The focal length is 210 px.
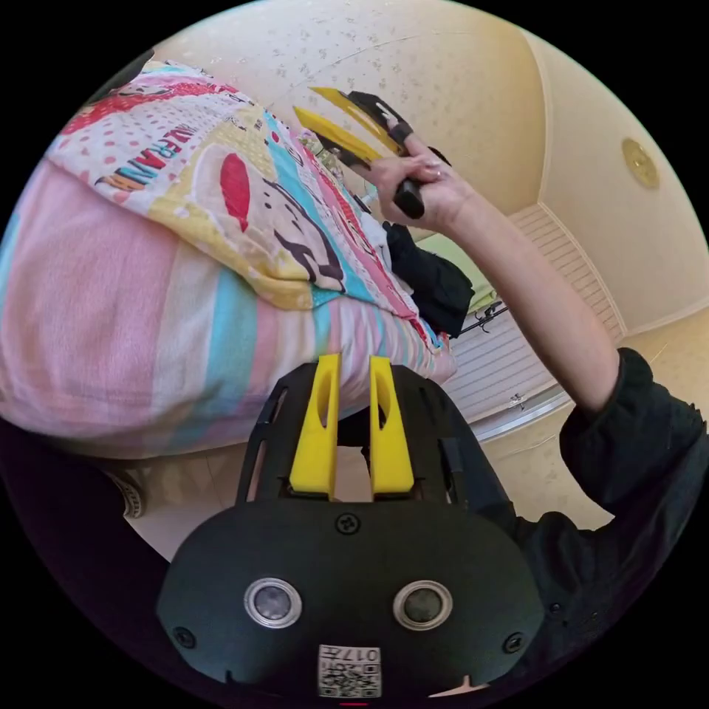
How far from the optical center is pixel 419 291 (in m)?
0.731
